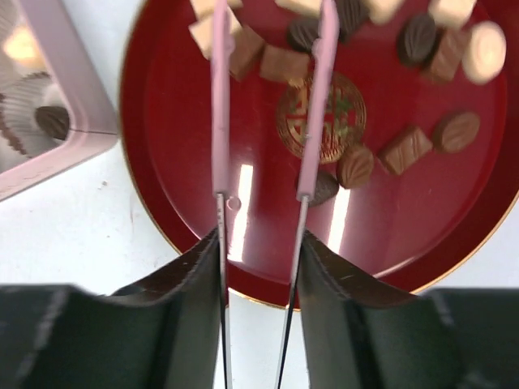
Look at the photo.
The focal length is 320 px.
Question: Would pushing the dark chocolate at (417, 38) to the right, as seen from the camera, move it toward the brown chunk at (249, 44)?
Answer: no

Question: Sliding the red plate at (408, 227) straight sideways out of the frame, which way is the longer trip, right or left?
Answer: left

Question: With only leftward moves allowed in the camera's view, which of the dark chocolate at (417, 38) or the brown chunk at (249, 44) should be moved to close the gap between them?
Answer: the dark chocolate

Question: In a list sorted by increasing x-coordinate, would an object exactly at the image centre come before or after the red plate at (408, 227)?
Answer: before

